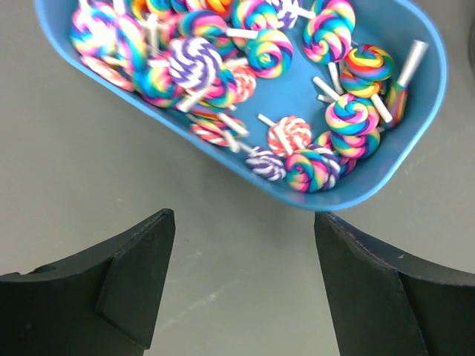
Laterally, the blue tray at pixel (388, 24) lies away from the gripper tips by 8.0 cm right.
Moving straight along its axis, the tool tip reaches the level of the blue tray at pixel (388, 24) after 8.7 cm.
